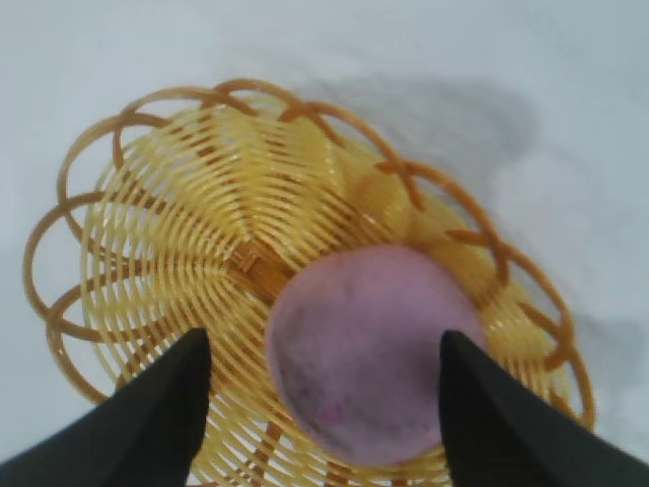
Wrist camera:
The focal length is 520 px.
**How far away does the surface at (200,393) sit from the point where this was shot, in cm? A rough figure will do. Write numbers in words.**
eleven centimetres

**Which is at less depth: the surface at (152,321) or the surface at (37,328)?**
the surface at (152,321)

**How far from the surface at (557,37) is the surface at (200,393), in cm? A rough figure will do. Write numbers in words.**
sixteen centimetres

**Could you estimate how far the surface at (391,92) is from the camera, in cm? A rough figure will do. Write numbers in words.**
eighteen centimetres

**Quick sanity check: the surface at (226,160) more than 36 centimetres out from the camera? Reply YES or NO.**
NO

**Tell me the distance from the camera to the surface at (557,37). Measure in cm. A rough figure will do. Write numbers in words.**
seventeen centimetres

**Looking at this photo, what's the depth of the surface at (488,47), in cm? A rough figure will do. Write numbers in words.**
eighteen centimetres

